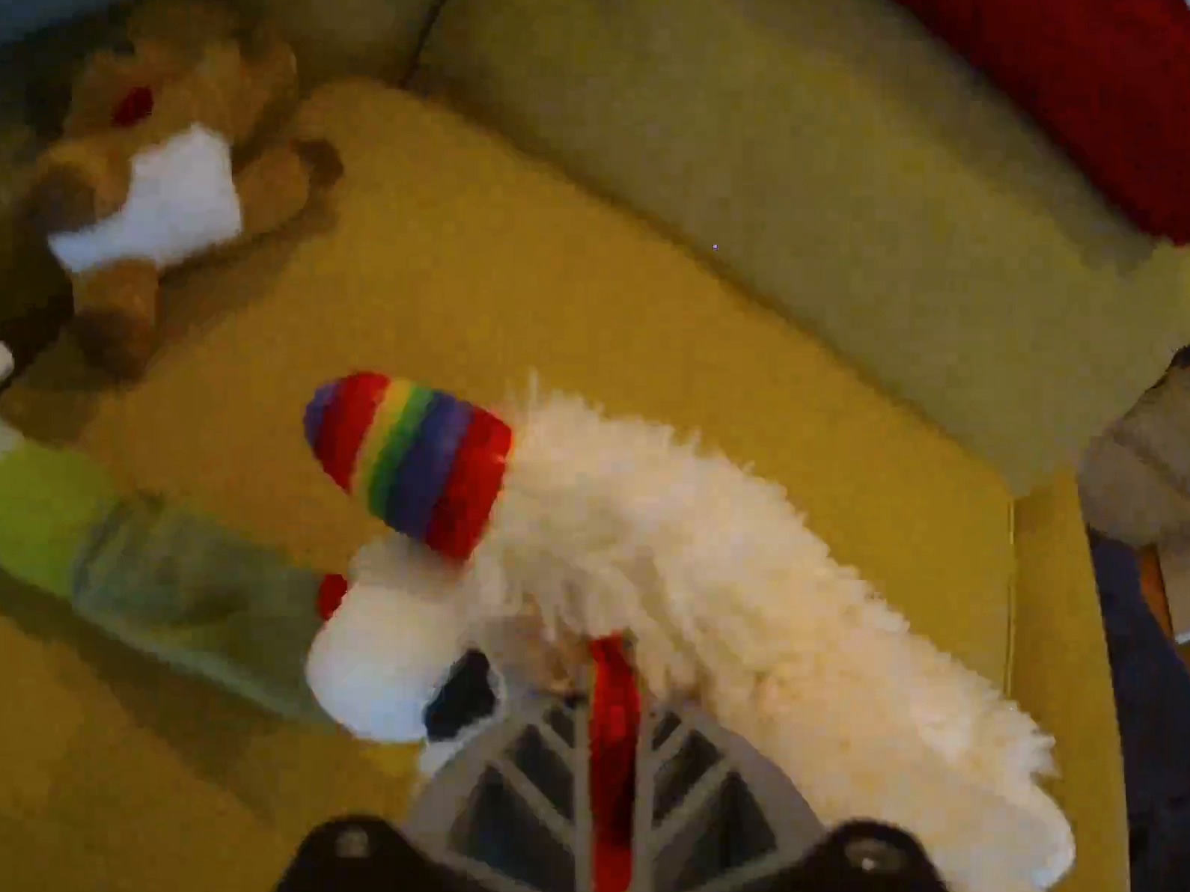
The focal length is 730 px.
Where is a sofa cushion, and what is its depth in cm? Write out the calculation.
Pixel: (646, 21)
Opposite edges: (738, 280), (914, 20)
Size in pixels = √((914 − 738)² + (280 − 20)²) = 314 px
Actual size ≈ 20.8 cm
Distance = focal length × actual size / size in pixels = 730 × 20.8 / 314 = 48.4 cm
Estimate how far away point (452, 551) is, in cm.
10.3
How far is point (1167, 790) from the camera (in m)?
1.389
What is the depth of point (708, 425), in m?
0.427
